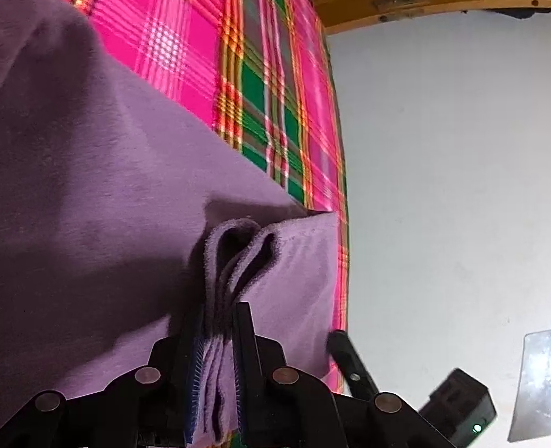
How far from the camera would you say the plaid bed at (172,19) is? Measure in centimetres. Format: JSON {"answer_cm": 16.7}
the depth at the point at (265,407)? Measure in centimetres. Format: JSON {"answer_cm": 7.1}
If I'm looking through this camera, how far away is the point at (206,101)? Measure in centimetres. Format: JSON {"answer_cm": 19.1}
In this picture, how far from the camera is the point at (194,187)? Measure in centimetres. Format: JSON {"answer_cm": 14.9}
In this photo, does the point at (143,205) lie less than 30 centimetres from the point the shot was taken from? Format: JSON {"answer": true}
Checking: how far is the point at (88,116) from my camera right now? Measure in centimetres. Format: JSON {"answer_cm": 9.2}
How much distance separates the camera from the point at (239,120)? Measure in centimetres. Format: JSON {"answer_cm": 22.6}
